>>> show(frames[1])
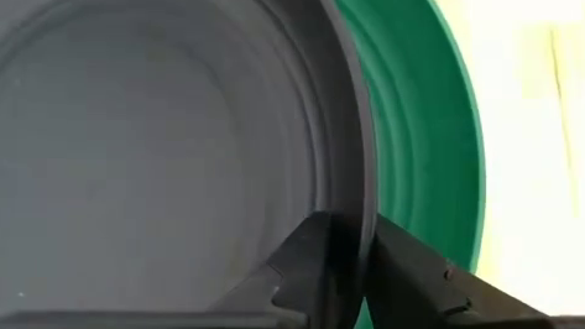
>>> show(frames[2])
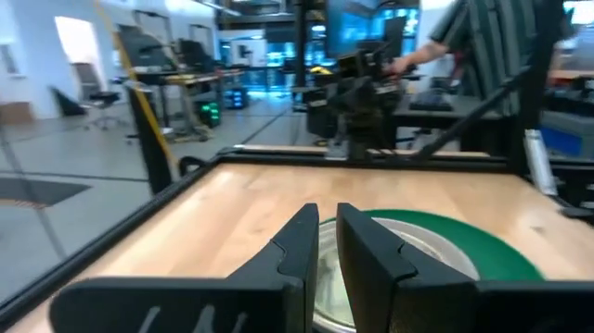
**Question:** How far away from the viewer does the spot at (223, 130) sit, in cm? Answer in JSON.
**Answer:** {"answer_cm": 408.4}

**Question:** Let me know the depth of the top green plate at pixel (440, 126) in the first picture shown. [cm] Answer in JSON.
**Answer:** {"answer_cm": 14.4}

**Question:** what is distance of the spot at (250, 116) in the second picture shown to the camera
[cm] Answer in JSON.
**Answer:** {"answer_cm": 479.5}

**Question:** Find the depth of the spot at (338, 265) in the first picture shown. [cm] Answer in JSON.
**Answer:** {"answer_cm": 9.4}

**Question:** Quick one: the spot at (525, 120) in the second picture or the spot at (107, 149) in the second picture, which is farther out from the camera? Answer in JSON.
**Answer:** {"answer": "spot at (107, 149) in the second picture"}

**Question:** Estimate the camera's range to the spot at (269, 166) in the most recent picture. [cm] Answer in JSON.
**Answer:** {"answer_cm": 75.9}

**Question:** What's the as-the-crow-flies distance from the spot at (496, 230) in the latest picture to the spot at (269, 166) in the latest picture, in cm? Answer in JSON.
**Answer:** {"answer_cm": 49.4}

